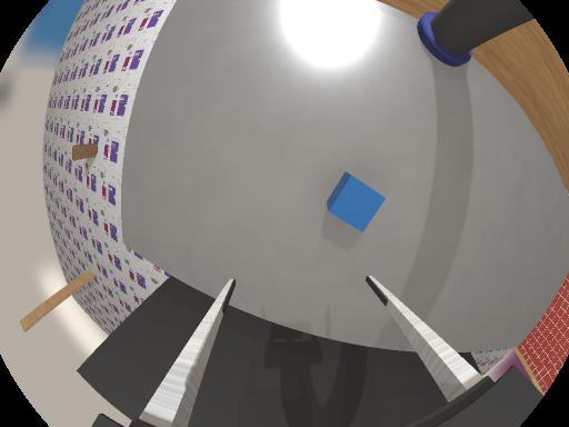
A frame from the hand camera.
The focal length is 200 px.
Of the two, the point at (281, 333) and the cube at (353, 201), which one is farther back?
Given the point at (281, 333) and the cube at (353, 201), the farther one from the lens is the point at (281, 333).
Give me the range from the camera to the point at (471, 133). I need it in inches.
The depth of the point at (471, 133) is 6.8 in.
Check if the point at (209, 31) is closer to camera than the point at (396, 22). True or false?
False
